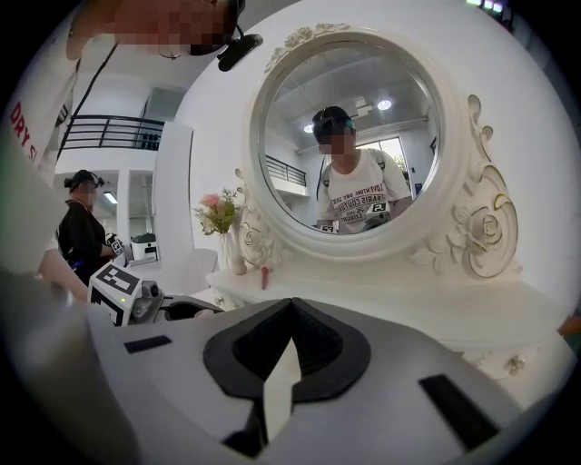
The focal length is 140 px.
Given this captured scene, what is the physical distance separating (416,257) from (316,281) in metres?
0.200

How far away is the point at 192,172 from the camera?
0.833 m

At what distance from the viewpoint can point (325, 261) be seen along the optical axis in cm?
27.1

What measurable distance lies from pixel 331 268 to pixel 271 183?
0.268 m

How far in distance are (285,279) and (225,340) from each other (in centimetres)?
28.3

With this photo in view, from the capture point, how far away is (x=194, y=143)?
82.0 centimetres

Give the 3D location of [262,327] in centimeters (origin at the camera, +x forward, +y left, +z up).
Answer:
(6.3, 1.5, -5.1)

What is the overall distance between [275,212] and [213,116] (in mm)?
783

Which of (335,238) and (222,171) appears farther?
(222,171)

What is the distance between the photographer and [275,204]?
13.75 inches

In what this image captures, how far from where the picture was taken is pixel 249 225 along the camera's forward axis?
1.349 feet

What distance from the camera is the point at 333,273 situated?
269 mm

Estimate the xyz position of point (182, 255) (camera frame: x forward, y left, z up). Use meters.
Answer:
(0.846, 0.798, -0.180)

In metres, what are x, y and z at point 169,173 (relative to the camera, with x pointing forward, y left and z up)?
(0.766, 0.899, 0.420)

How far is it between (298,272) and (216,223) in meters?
0.319

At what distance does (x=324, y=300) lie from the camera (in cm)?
23.5

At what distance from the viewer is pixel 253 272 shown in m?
0.390

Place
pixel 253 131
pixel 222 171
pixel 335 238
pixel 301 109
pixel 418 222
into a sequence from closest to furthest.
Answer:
1. pixel 418 222
2. pixel 335 238
3. pixel 301 109
4. pixel 253 131
5. pixel 222 171

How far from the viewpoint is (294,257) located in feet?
1.062

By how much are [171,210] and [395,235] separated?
3.935ft

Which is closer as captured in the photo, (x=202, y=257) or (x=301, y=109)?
(x=301, y=109)

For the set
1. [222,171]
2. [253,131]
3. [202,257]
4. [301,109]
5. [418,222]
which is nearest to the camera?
[418,222]

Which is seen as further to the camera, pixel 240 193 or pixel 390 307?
pixel 240 193
